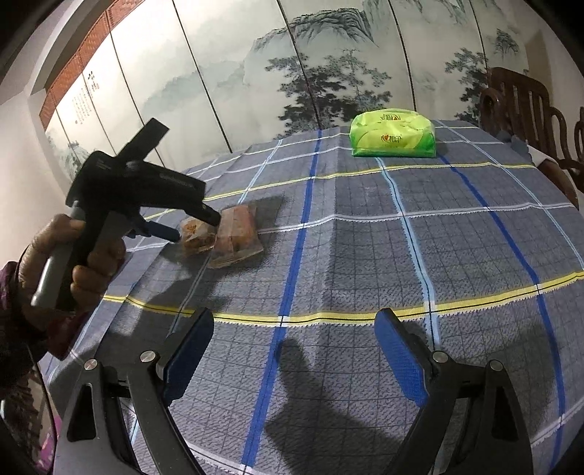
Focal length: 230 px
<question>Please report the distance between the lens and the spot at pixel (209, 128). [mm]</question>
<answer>1034 mm.</answer>
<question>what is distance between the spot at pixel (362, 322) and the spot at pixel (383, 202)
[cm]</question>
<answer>14.1 cm.</answer>
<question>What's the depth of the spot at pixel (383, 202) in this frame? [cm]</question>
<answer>22.6 cm.</answer>
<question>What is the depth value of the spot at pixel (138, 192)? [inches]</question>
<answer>6.1 in.</answer>
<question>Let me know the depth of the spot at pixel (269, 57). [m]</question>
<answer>0.737 m.</answer>
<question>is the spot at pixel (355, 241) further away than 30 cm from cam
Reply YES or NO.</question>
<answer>NO.</answer>
